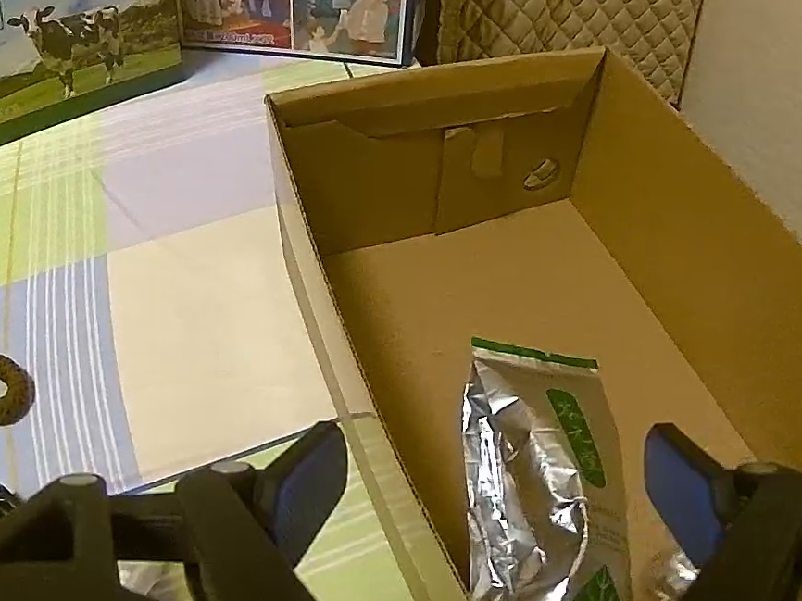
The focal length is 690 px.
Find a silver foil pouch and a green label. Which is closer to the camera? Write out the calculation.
Silver foil pouch: at (545, 484), depth ≈ 30.6 cm
Green label: at (570, 418), depth ≈ 34.1 cm
Compare the depths: 30.6 < 34.1
Closer: silver foil pouch
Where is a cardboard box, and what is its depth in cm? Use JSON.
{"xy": [9, 4], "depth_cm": 38.9}
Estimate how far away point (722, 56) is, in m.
0.881
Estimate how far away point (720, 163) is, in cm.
34.8
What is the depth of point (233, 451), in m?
0.338
